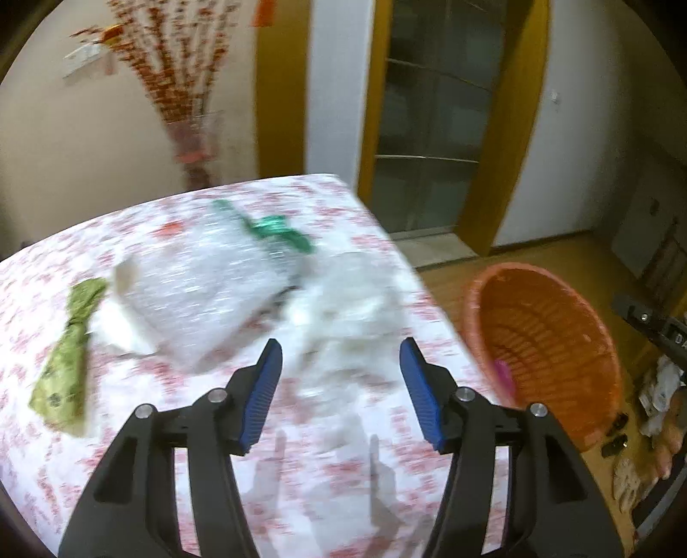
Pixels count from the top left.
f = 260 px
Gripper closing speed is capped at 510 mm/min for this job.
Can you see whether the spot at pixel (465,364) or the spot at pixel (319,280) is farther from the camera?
The spot at pixel (319,280)

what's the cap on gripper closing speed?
510 mm/min

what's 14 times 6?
84

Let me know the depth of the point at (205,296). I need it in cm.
18.1 centimetres

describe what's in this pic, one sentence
A gripper with two blue-padded fingers faces a table with a floral cloth and crumpled plastic on it, with a basket on the floor beside it.

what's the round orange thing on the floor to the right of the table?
It's an orange plastic basket.

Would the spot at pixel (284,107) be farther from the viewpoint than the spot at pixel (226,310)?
Yes

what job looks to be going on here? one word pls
Tidying

